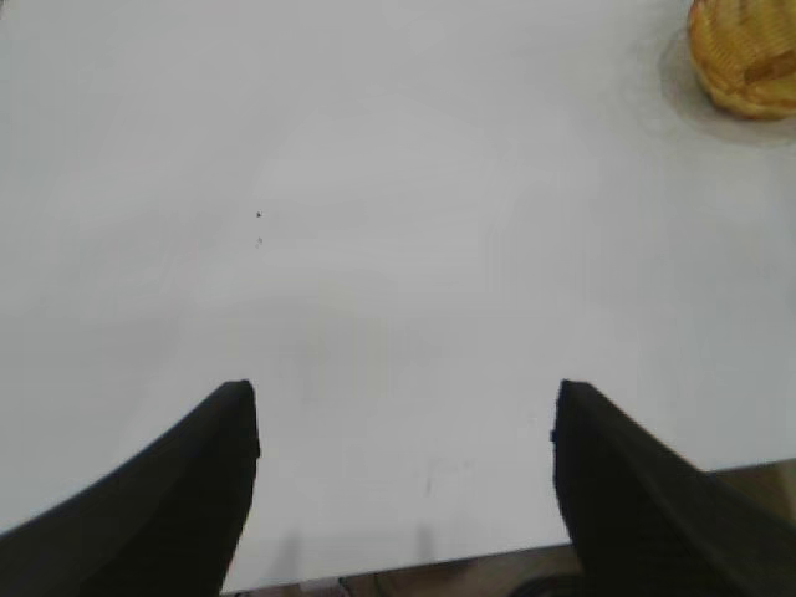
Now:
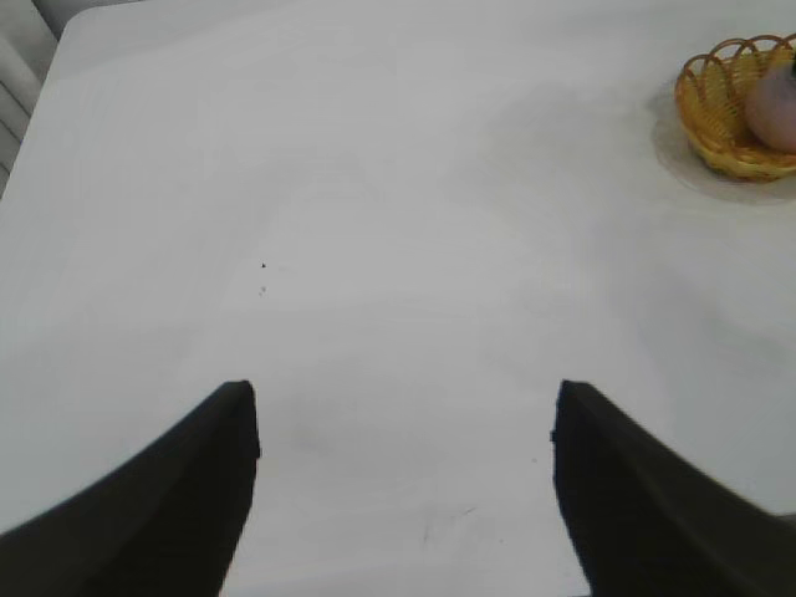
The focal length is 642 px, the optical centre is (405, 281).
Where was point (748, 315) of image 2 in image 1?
[744, 265]
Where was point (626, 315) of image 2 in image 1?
[624, 266]
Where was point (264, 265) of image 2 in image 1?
[258, 213]
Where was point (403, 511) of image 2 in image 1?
[406, 464]
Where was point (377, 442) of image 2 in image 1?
[379, 396]
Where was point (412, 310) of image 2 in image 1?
[410, 261]
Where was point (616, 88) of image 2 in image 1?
[623, 13]
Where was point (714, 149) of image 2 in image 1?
[723, 89]
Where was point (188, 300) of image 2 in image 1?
[183, 251]
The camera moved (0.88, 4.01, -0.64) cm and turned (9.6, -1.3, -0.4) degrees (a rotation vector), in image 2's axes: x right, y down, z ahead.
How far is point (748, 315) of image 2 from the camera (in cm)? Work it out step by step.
In image 1: (744, 265)
Lens distortion: small
Corrected for the turn = (744, 265) rotated by (-9.6, 1.3, 0.4) degrees = (766, 376)
Disparity in y = 376 - 315 = 61 px
Pixels from centre = 376 - 281 = 95 px
Depth = (focal length · move down - pixels from centre · move ahead) / disparity = (642 · 4.01 - 95 · (-0.64)) / 61 = (2574.42 - (-60.8)) / 61 = 2635.22 / 61 = 43.2 cm
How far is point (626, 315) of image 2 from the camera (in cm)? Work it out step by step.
In image 1: (624, 266)
Lens distortion: small
Corrected for the turn = (624, 266) rotated by (-9.6, 1.3, 0.4) degrees = (643, 376)
Disparity in y = 376 - 315 = 61 px
Pixels from centre = 376 - 281 = 95 px
Depth = (focal length · move down - pixels from centre · move ahead) / disparity = (642 · 4.01 - 95 · (-0.64)) / 61 = (2574.42 - (-60.8)) / 61 = 2635.22 / 61 = 43.2 cm
